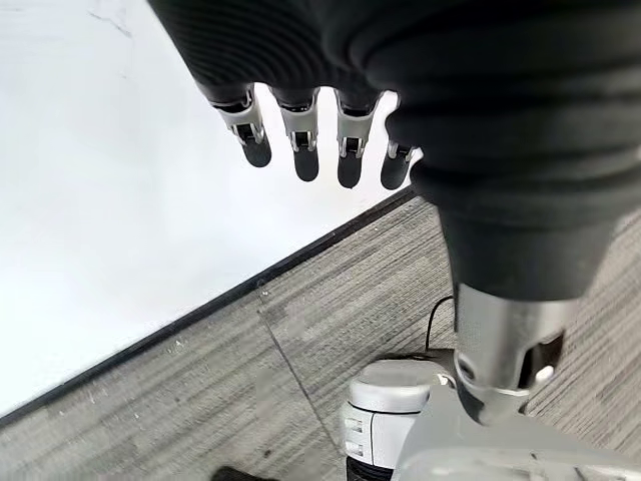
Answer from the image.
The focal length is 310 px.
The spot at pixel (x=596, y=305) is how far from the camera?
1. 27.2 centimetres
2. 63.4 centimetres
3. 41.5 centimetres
2.
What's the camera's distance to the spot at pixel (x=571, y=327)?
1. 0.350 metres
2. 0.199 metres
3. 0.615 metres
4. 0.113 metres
3.
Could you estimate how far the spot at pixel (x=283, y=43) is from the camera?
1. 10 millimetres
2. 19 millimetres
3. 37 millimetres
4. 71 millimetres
4.
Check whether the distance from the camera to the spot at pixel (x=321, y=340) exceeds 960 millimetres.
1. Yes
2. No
2.
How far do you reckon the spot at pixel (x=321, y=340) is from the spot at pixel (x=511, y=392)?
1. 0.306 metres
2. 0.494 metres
2.
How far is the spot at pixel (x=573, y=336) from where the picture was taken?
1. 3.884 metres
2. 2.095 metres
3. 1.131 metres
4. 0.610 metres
4.
